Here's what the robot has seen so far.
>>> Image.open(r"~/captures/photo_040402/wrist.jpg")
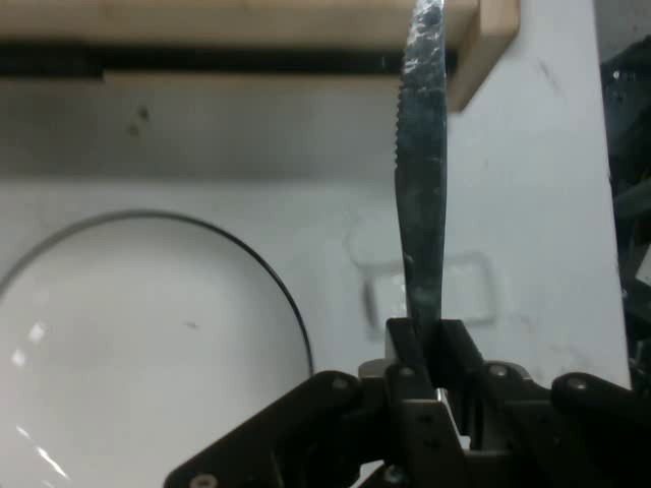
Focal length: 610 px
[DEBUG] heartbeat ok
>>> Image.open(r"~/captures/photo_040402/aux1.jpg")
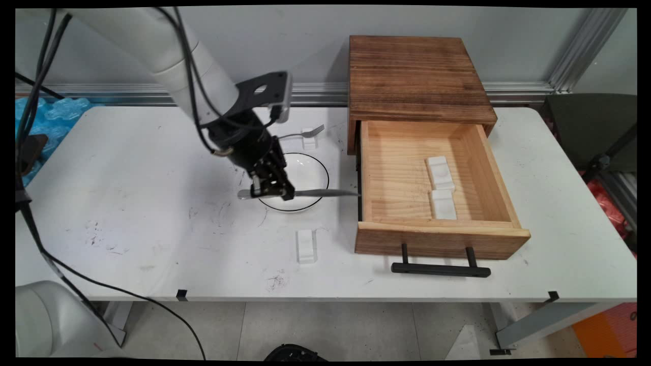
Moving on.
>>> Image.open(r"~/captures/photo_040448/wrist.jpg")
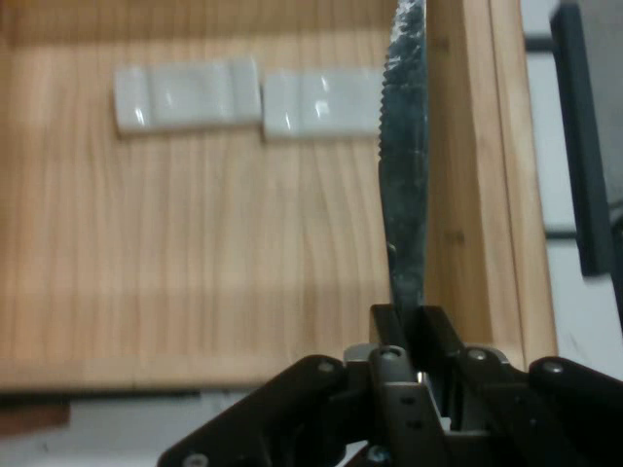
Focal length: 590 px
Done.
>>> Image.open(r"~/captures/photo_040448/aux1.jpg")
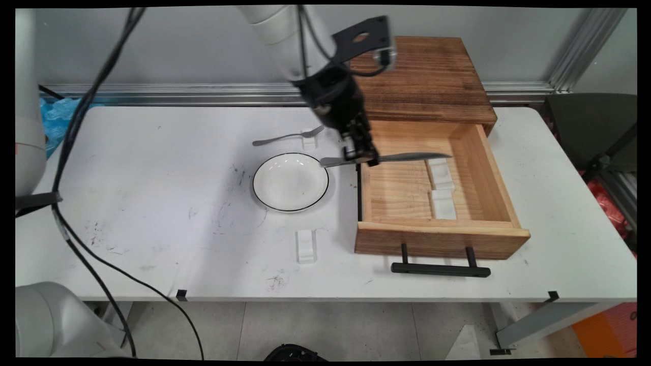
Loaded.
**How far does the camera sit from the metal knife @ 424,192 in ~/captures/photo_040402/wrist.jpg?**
7.0 inches

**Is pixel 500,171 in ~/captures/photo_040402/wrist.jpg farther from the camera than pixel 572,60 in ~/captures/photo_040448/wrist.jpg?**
no

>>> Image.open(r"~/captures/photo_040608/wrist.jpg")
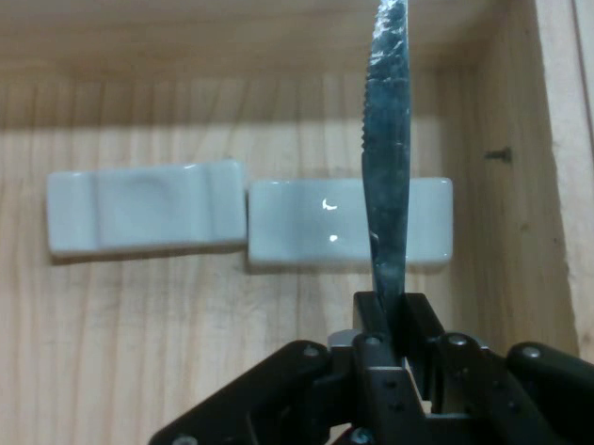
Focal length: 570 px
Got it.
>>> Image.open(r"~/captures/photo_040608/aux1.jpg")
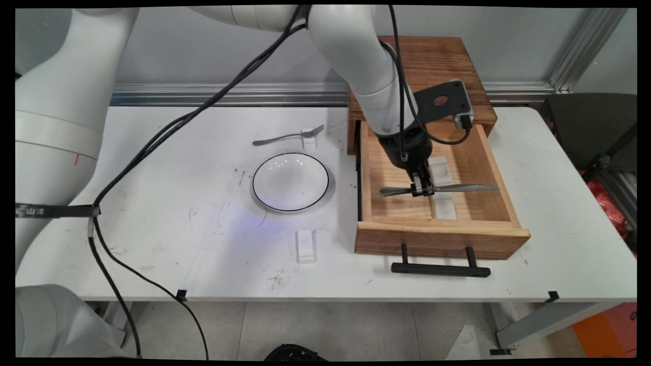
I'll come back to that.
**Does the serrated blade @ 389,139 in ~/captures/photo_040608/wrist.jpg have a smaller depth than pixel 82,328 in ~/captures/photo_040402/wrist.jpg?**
yes

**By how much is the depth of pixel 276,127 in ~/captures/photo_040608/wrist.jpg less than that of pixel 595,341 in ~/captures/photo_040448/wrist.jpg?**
2.7 inches

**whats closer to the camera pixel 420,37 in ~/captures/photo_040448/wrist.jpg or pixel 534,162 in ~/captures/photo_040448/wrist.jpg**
pixel 420,37 in ~/captures/photo_040448/wrist.jpg

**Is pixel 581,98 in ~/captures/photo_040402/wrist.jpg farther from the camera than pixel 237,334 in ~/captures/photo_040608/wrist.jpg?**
yes

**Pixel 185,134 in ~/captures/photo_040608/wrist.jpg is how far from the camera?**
13.2 inches

